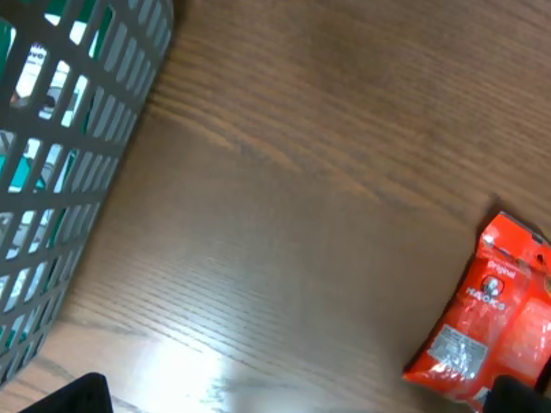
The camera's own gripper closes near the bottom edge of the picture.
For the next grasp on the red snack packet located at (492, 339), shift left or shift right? right
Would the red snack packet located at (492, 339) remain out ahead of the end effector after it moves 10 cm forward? yep
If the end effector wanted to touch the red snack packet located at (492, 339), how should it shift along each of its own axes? right: 17.0 cm, down: 16.9 cm and forward: 23.3 cm
